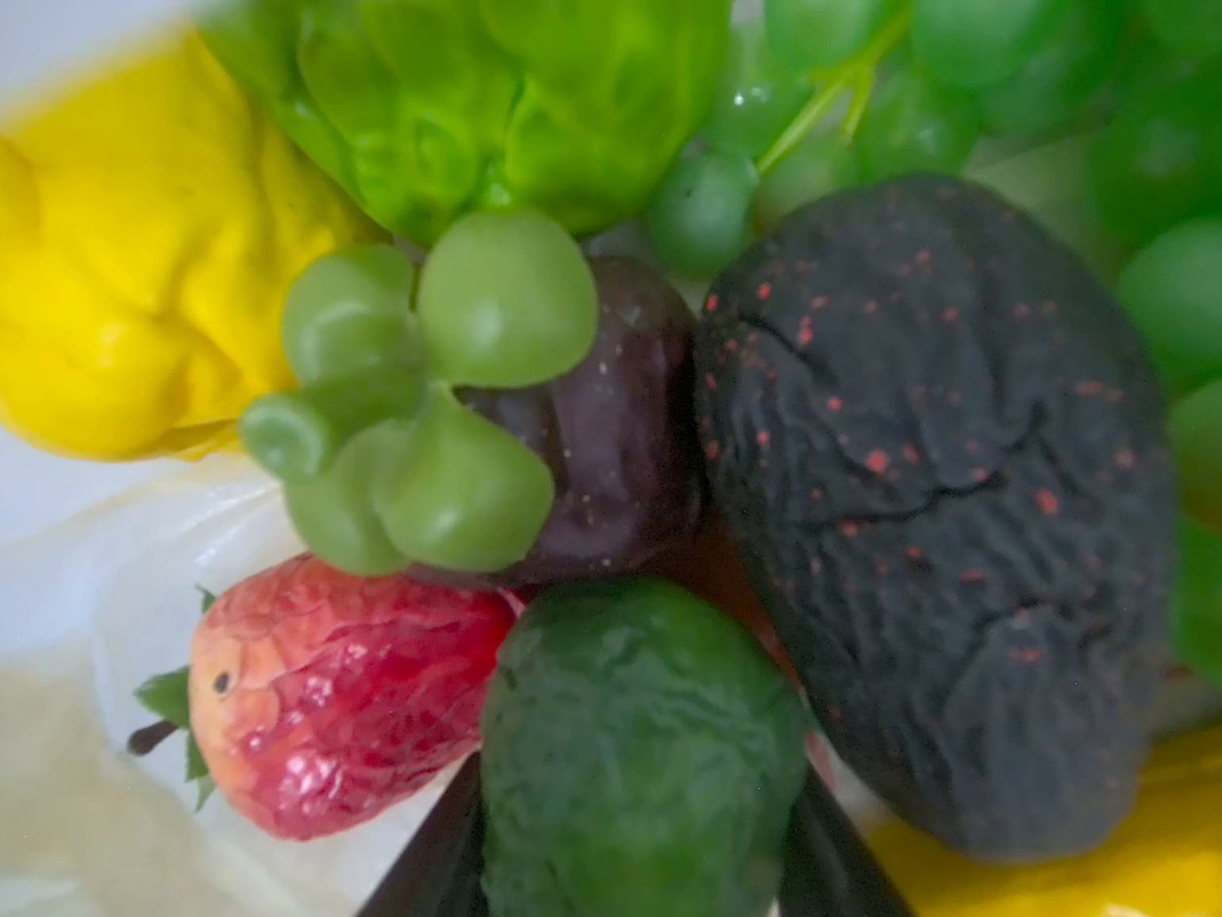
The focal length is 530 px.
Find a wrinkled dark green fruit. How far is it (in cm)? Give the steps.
Position in the image: (635, 658)
Edges: (482, 765), (808, 765)
Span in pixels = 808 - 482 = 326 px
Actual span ≈ 4.5 cm
Depth = focal length * actual span / span in pixels = 530 * 4.5 / 326 = 7.3 cm
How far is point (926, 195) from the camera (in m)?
0.061
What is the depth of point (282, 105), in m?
0.071
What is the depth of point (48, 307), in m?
0.069
